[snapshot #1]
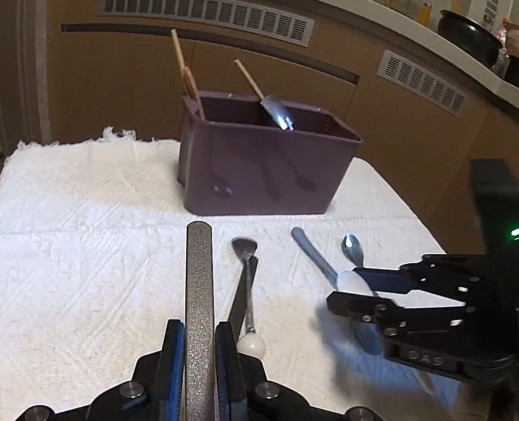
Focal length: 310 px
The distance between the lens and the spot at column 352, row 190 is 46.0 cm.
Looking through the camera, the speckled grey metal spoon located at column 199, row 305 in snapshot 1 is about 11.5 cm away.
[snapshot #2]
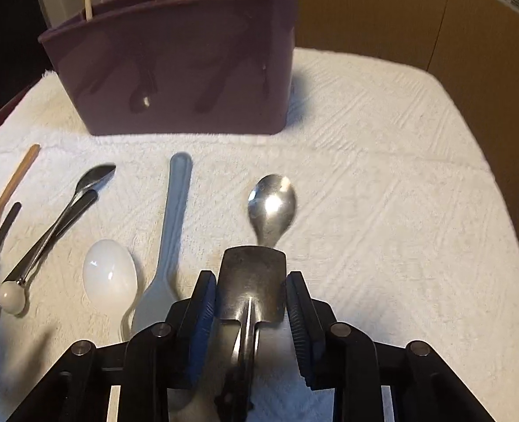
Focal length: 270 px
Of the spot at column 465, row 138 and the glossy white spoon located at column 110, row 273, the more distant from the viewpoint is the spot at column 465, row 138.
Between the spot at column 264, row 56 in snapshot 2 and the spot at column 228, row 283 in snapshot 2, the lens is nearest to the spot at column 228, row 283 in snapshot 2.
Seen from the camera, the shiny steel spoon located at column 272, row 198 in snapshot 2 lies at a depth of 15.1 cm.
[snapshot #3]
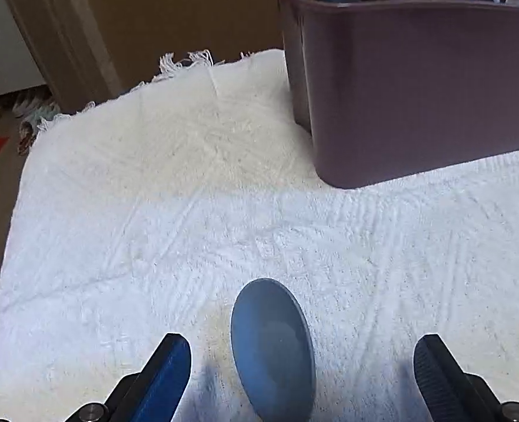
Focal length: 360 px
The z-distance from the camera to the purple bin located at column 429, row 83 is 14.1 cm.
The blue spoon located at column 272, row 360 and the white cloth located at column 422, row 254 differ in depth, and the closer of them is the blue spoon.
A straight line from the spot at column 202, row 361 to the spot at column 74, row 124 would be 23.8 cm long.
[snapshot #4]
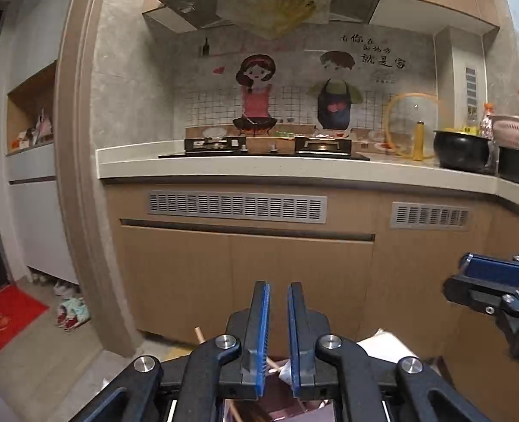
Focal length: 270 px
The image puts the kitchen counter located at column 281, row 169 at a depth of 71.1 cm.
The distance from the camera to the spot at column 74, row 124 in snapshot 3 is 28.1 cm.
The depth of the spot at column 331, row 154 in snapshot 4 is 89.3 cm.
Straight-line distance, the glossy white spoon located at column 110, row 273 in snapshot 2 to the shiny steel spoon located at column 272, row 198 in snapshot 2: 10.3 cm.
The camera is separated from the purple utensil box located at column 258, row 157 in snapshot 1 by 29.2 cm.
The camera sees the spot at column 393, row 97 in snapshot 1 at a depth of 76.2 cm.
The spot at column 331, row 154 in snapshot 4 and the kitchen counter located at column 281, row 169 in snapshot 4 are 27.6 cm apart.
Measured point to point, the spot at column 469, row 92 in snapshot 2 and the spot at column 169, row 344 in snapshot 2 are 70.4 cm apart.
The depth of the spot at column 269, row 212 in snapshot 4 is 77.8 cm.
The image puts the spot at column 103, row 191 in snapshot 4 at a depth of 88.4 cm.
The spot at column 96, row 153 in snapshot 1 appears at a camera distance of 35.7 cm.
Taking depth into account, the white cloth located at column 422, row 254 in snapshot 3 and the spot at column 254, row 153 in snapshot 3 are 11.4 cm apart.
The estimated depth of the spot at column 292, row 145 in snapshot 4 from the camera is 90.6 cm.
